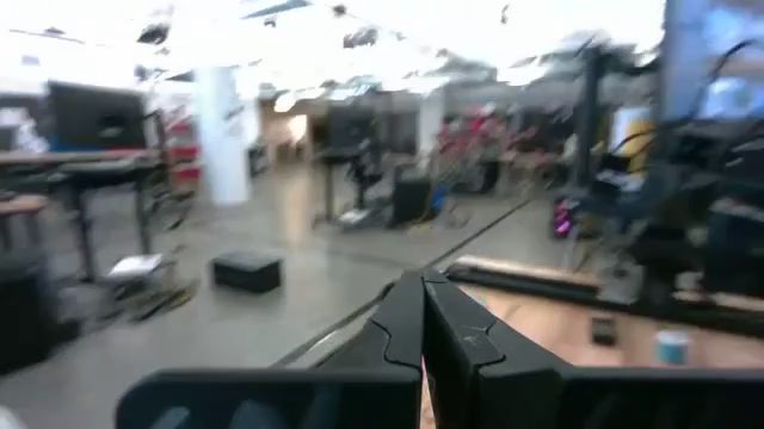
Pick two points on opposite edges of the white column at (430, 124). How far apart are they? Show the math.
Physical span ≈ 88.9 cm
Edge pixels: (427, 159), (433, 91)
Apparent span = √((433 − 427)² + (159 − 91)²) = 68 px
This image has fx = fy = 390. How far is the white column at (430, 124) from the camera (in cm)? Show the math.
Depth = focal length × physical span / apparent span = 390 × 88.9 / 68 = 509.9 cm
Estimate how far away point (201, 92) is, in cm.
502.4
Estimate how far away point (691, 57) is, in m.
0.848
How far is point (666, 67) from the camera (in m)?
0.813
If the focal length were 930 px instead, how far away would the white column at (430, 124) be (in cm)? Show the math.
Depth = focal length × physical span / apparent span = 930 × 88.9 / 68 = 1215.8 cm
